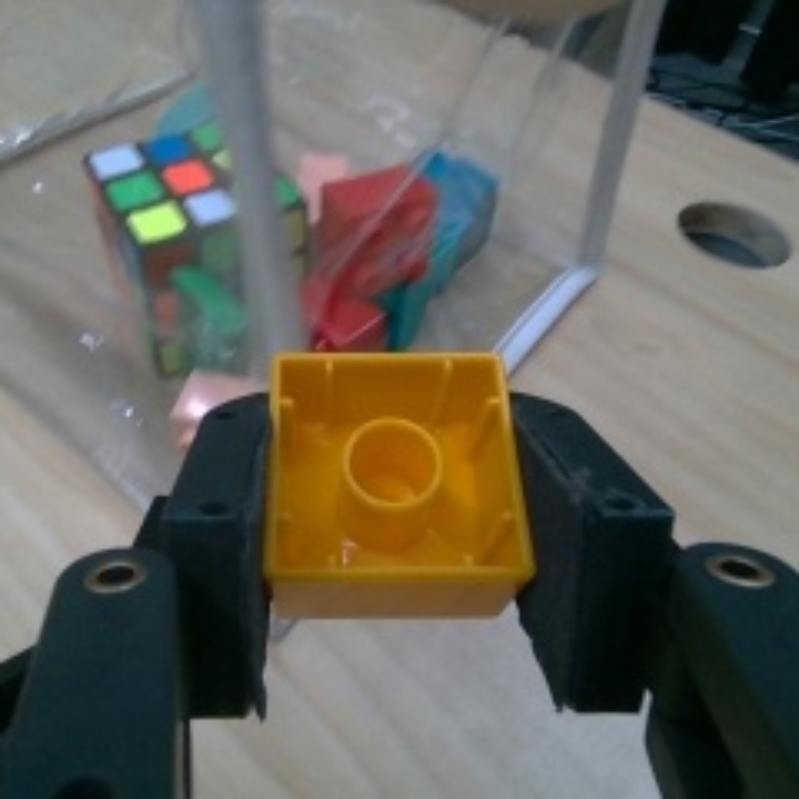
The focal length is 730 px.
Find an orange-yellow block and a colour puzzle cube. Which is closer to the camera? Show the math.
Orange-yellow block: pixel (397, 511), depth ≈ 8.8 cm
Colour puzzle cube: pixel (161, 178), depth ≈ 23.0 cm
Depths: 8.8 < 23.0
Answer: orange-yellow block
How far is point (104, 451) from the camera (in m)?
0.23
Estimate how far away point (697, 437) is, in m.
0.25
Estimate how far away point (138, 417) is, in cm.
23.9
